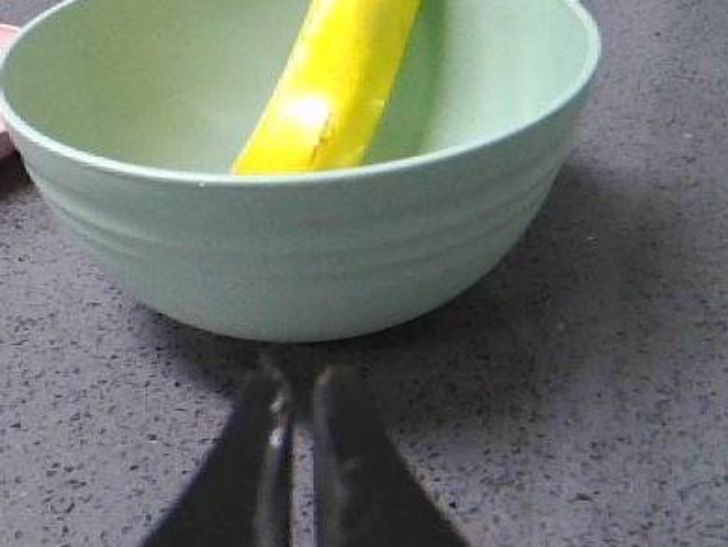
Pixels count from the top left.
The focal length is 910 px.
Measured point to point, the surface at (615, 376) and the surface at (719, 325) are 1.9 inches apart.
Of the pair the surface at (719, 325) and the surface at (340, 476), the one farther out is the surface at (719, 325).
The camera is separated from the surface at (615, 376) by 11.9 inches.
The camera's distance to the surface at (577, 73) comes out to 11.3 inches.
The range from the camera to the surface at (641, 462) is 10.8 inches.
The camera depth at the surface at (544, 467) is 10.7 inches.
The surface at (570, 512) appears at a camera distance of 10.3 inches.
